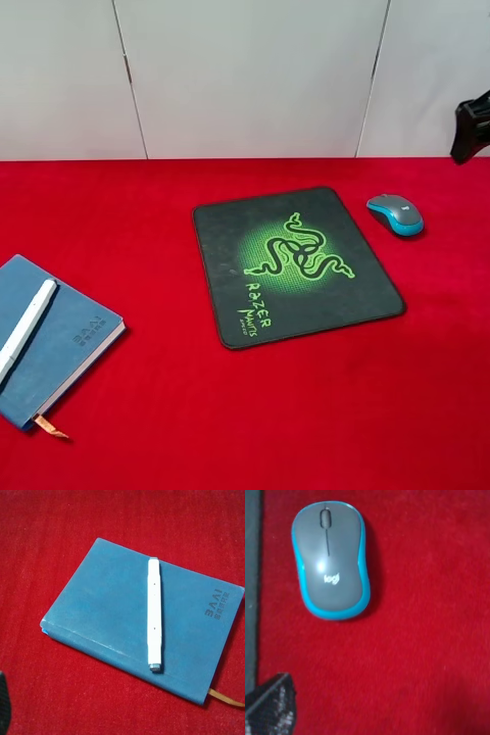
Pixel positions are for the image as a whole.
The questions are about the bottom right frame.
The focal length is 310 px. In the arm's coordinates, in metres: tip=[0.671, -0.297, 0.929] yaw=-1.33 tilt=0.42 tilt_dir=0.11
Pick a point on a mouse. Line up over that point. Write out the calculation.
Mouse: at (330, 561)
Spot straight below the gripper: (391, 650)
Offset right in the image ≈ -0.048 m
Offset up in the image ≈ 0.073 m
Image right, in the arm's axes = (cos(yaw), sin(yaw)) = (cos(-1.33), sin(-1.33)) = (0.238, -0.971)
Image up, in the arm's axes = (-sin(yaw), cos(yaw)) = (0.971, 0.238)
Move = offset right × image right + offset up × image up = -0.048 × (0.238, -0.971) + 0.073 × (0.971, 0.238) = (0.059, 0.064) m
Target = tip + move = (0.671, -0.297) + (0.059, 0.064) = (0.730, -0.233) m
Length of the move = √(0.059² + 0.064²) = 0.087 m
Lined up before moving (within 0.02 m)? 0.087 ≥ 0.02, so no
